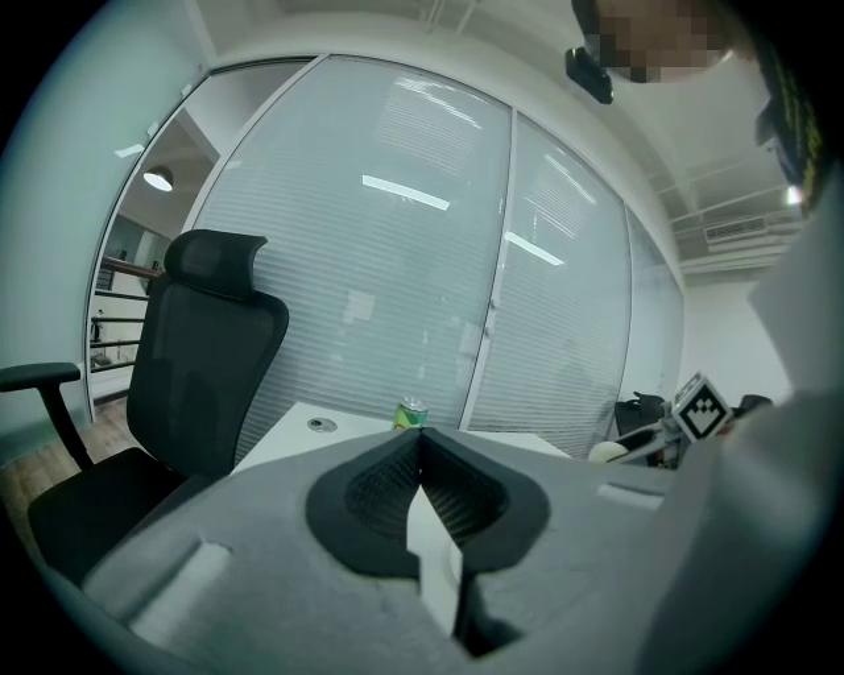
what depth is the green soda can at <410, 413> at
Depth: 38 cm.
